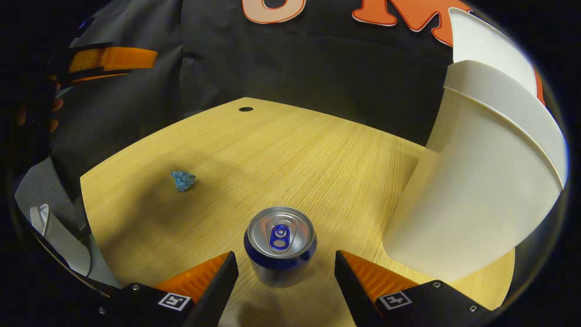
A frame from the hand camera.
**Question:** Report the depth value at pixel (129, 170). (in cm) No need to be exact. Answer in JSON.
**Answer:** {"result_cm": 33}

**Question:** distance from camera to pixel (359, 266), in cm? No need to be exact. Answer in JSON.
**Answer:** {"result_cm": 11}

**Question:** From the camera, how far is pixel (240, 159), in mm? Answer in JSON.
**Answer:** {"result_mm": 372}

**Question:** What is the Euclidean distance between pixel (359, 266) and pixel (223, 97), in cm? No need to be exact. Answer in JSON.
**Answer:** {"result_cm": 80}

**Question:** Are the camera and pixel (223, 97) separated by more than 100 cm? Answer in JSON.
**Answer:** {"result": false}

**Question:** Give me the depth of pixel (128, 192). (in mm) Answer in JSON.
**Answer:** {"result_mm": 270}

